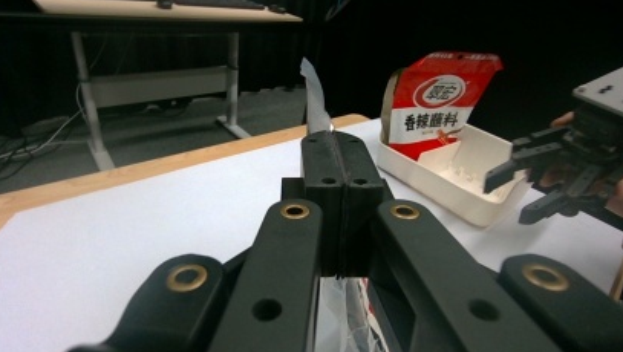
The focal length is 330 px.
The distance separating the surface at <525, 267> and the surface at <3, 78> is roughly 2.1 m.
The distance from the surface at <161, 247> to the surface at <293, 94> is 2.6 m.
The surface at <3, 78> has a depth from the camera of 1.5 m.
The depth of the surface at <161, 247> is 0.4 m.
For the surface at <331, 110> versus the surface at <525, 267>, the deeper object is the surface at <331, 110>.
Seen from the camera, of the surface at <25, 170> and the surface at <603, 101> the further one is the surface at <25, 170>.
